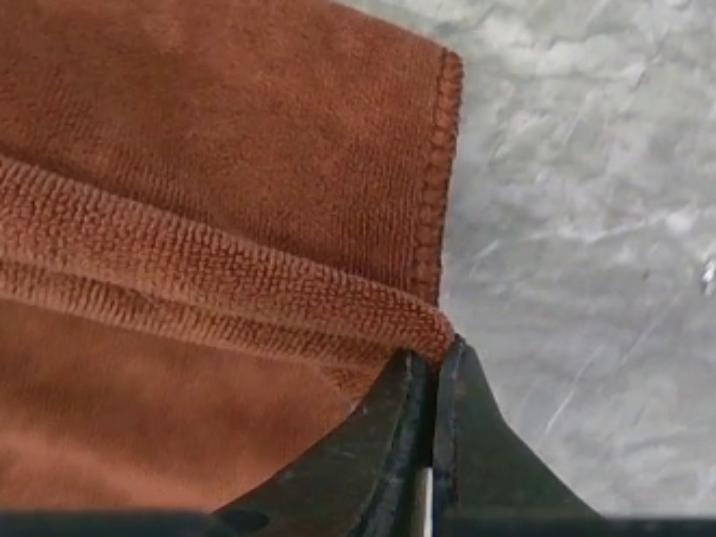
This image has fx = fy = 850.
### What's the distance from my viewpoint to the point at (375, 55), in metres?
That's 0.207 m.

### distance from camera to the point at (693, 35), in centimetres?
Roughly 23.3 cm.

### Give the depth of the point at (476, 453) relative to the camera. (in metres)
0.094 m, roughly.

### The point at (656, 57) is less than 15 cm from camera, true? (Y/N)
N

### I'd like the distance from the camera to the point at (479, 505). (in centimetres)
Depth: 7.9 cm.

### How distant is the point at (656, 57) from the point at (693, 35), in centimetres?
Roughly 1.3 cm in a straight line.

